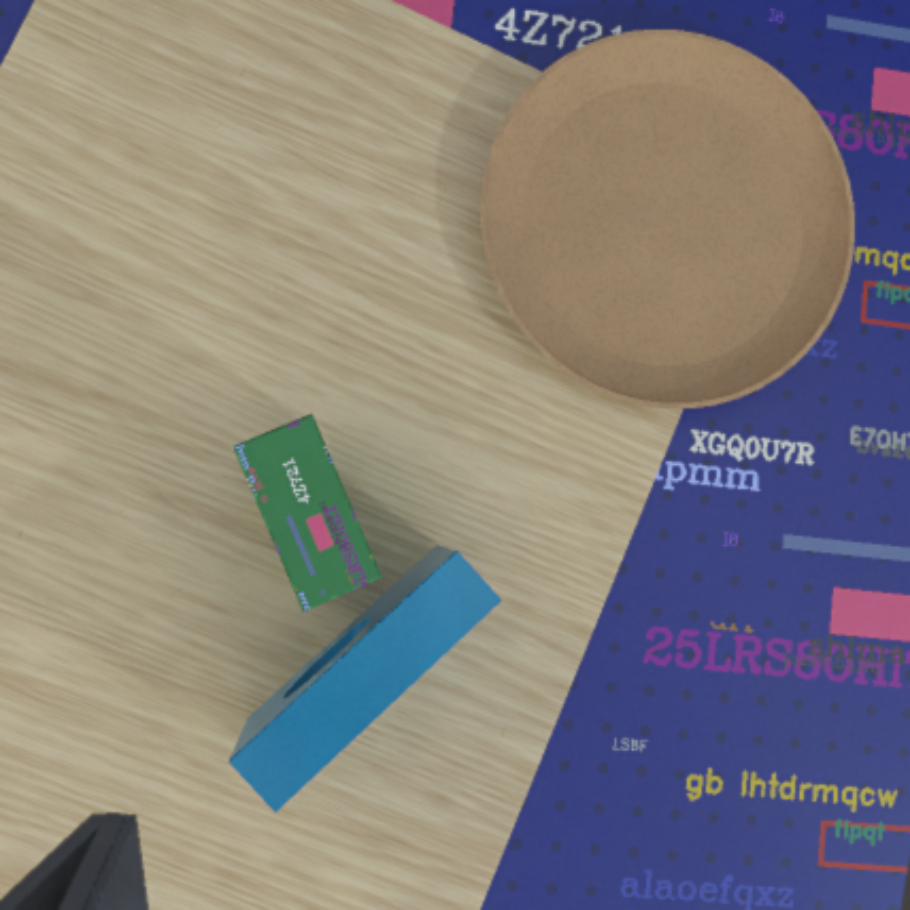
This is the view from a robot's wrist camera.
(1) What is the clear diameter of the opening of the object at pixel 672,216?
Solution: 0.137 m
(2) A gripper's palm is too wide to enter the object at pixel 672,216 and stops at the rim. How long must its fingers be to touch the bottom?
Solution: 0.010 m
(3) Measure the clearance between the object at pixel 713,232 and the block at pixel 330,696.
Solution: 0.075 m
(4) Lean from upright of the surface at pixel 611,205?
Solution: 90°
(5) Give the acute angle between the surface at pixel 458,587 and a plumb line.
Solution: 90°
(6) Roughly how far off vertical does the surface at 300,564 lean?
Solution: 89°
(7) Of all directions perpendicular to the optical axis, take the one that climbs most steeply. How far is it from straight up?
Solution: 84°
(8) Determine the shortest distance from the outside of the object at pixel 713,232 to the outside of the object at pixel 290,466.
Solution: 0.079 m
